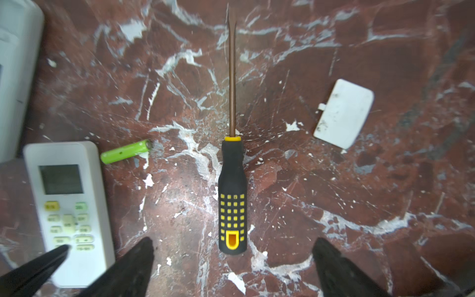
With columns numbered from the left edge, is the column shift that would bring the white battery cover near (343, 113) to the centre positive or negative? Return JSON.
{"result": "negative"}

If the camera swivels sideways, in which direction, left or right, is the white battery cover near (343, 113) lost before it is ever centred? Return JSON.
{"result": "left"}

